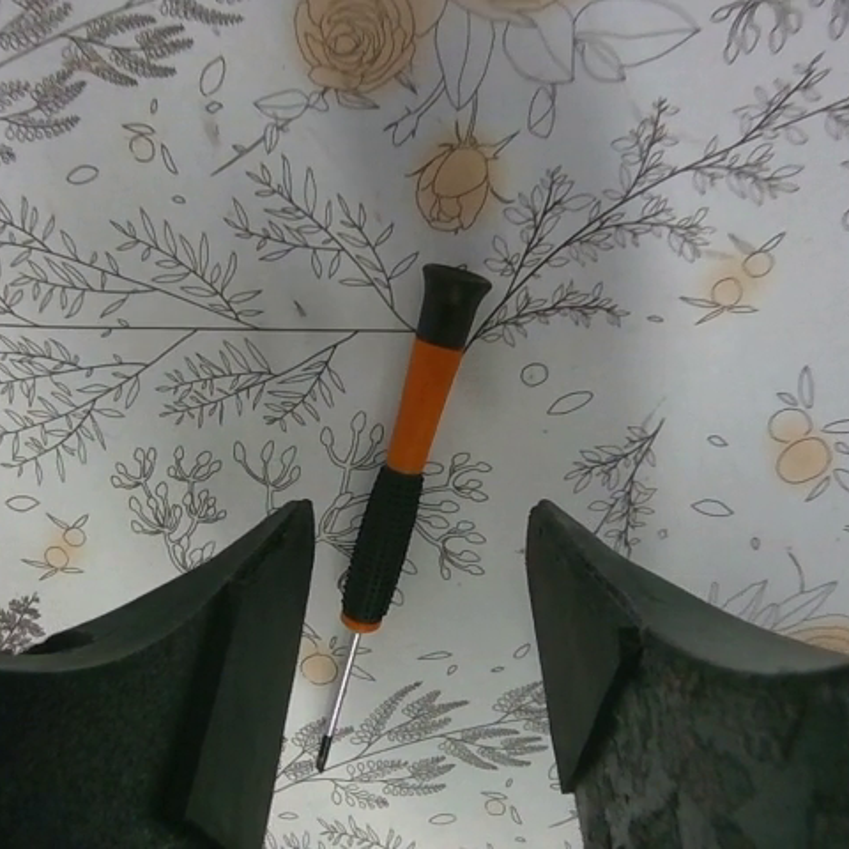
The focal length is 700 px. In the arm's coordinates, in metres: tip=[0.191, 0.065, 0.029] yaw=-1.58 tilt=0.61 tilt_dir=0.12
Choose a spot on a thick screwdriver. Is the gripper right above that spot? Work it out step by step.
Thick screwdriver: at (453, 292)
Going straight down, the gripper lands at: (427, 484)
Gap right in the image ≈ 0.007 m
Gap up in the image ≈ 0.047 m
Image right, in the arm's axes = (cos(yaw), sin(yaw)) = (cos(-1.58), sin(-1.58)) = (-0.009, -1.000)
Image up, in the arm's axes = (-sin(yaw), cos(yaw)) = (1.000, -0.009)
Move = gap right × image right + gap up × image up = 0.007 × (-0.009, -1.000) + 0.047 × (1.000, -0.009) = (0.047, -0.007) m
Goal = tip + move = (0.191, 0.065) + (0.047, -0.007) = (0.238, 0.058) m
Distance to move = √(0.047² + (-0.007)²) = 0.048 m
Lined up (within 0.02 m)? 0.048 ≥ 0.02, so no
